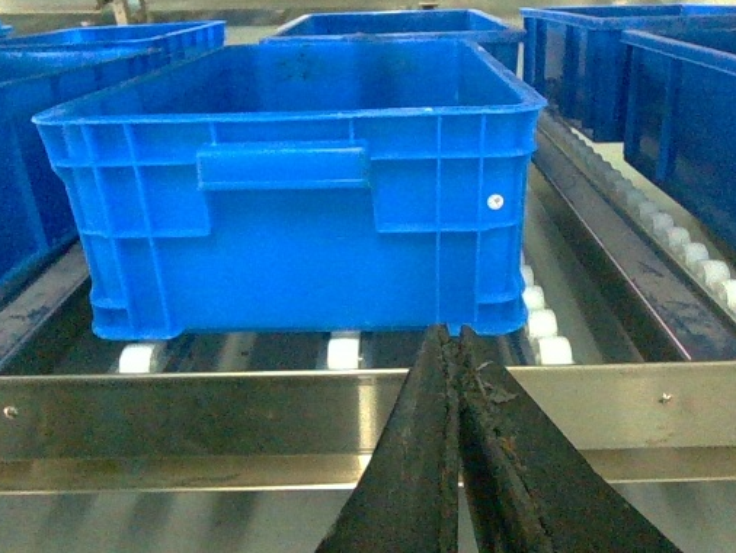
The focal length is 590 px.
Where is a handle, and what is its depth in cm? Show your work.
Location: (278, 163)
Opposite edges: (198, 165), (368, 165)
Apparent span = 368 − 198 = 170 px
Real span ≈ 10.2 cm
Distance from the camera = focal length × real span / apparent span = 590 × 10.2 / 170 = 35.4 cm
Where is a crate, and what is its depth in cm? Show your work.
Location: (349, 173)
Opposite edges: (69, 193), (524, 184)
Apparent span = √((524 − 69)² + (193 − 184)²) = 455 px
Real span ≈ 29.5 cm
Distance from the camera = focal length × real span / apparent span = 590 × 29.5 / 455 = 38.3 cm
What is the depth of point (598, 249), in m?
0.513
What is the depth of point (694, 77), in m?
0.594
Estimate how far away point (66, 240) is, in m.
0.579
